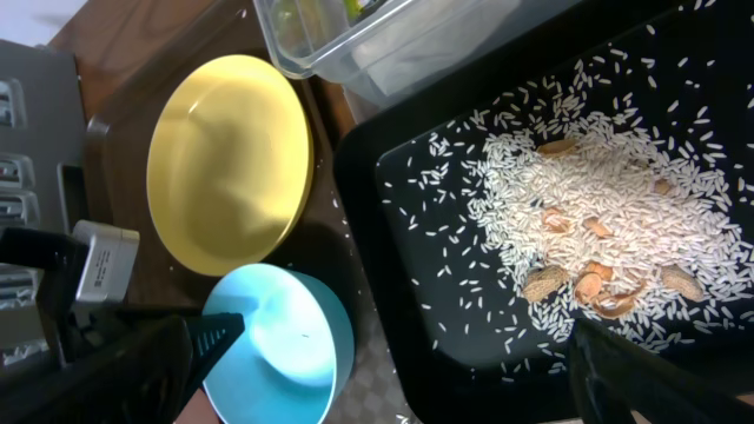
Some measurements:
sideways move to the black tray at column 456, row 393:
51 millimetres right
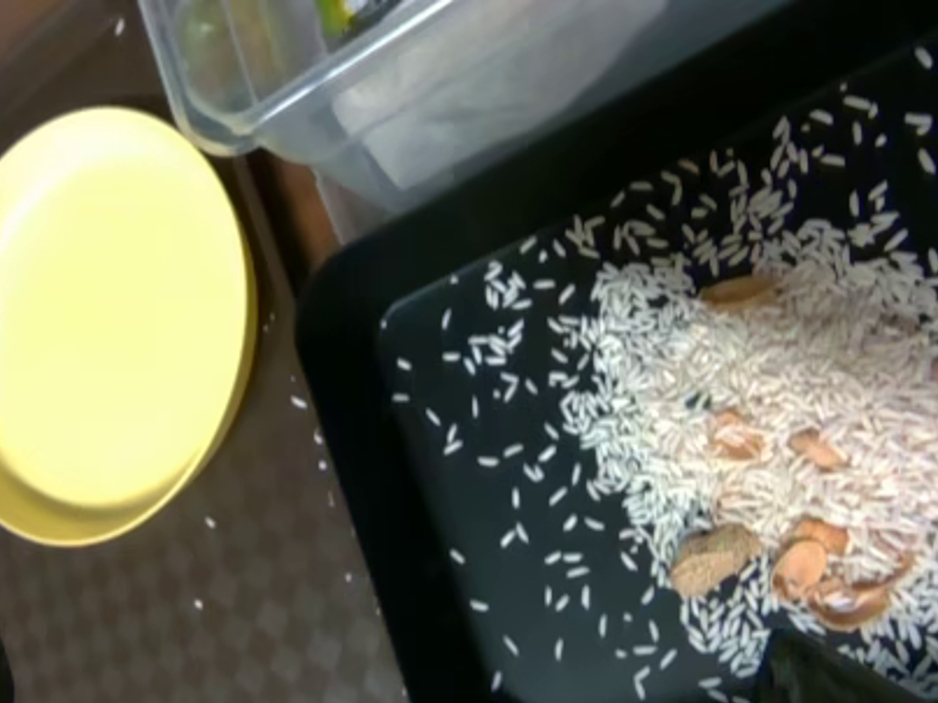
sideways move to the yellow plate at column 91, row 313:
125 millimetres left
